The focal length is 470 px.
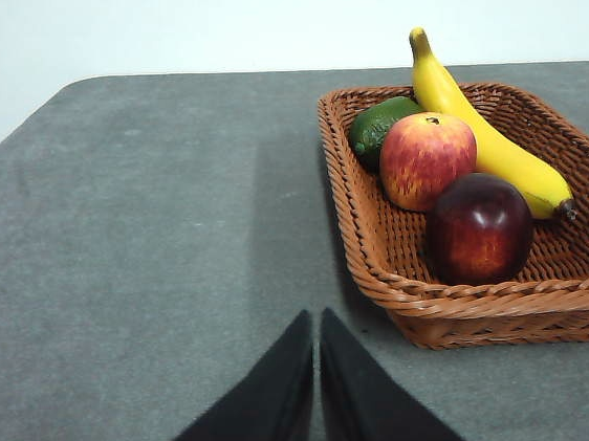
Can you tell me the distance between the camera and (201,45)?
2.220 feet

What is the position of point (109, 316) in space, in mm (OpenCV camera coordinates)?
(-109, 57, 291)

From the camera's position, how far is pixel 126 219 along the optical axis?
37.8cm

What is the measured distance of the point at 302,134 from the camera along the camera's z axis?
0.509 m

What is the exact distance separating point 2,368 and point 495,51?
2.369 ft

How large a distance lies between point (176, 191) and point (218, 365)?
0.195 meters

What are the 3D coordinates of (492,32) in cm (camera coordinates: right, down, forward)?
(29.3, -27.9, 69.1)

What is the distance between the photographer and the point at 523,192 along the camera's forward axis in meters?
0.322

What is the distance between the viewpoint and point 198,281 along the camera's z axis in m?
0.315

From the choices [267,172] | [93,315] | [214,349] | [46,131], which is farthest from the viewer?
[46,131]

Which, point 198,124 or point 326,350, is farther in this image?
point 198,124

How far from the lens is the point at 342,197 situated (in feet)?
0.930

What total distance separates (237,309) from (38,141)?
338 mm

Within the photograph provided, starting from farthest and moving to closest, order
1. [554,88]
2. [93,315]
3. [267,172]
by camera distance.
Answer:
1. [554,88]
2. [267,172]
3. [93,315]

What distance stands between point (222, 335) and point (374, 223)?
0.131m

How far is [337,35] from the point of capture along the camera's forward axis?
2.228 feet

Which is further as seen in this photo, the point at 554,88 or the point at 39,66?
the point at 39,66

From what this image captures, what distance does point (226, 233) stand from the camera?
0.360 metres

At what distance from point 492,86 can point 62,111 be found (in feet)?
1.583

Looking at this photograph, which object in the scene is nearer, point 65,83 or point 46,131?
point 46,131

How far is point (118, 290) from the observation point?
31.0 centimetres

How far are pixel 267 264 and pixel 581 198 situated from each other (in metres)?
0.221

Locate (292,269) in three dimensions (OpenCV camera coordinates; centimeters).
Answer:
(-0.1, 3.3, 32.2)
